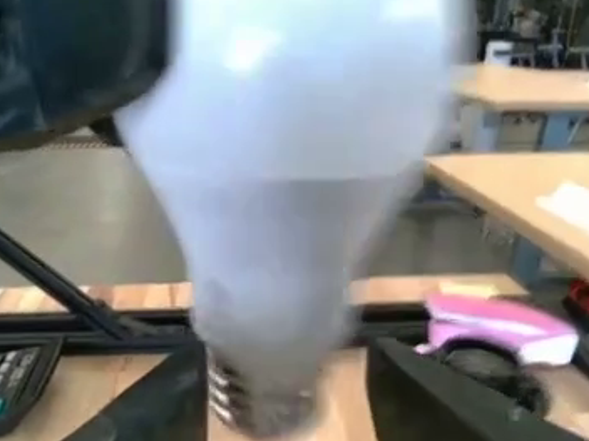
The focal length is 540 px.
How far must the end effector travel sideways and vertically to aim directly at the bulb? 0.1 inches to the left / 1.9 inches up
